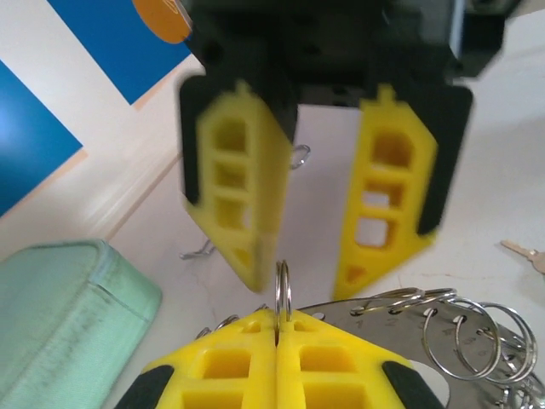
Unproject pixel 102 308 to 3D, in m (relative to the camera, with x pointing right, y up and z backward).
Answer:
(-0.161, -0.099, -0.315)

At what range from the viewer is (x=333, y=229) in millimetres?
339

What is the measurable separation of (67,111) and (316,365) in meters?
0.62

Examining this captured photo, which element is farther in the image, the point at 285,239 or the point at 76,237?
the point at 76,237

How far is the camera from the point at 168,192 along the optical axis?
0.59m

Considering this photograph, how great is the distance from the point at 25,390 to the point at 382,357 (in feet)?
1.02

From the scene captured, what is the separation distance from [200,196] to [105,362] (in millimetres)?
289

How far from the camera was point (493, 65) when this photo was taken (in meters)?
0.41

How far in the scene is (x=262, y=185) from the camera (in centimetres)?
10.3

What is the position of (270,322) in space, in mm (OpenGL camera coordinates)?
(-1, -29, -82)

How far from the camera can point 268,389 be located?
5.8 cm

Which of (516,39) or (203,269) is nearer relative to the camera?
(203,269)

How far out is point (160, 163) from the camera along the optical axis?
2.251ft

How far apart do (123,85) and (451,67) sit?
0.66 meters

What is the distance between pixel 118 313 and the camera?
0.33 metres

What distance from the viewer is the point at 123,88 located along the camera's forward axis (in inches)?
24.64

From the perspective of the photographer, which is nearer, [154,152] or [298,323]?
[298,323]

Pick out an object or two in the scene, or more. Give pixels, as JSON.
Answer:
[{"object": "keyring", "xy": [341, 317]}]
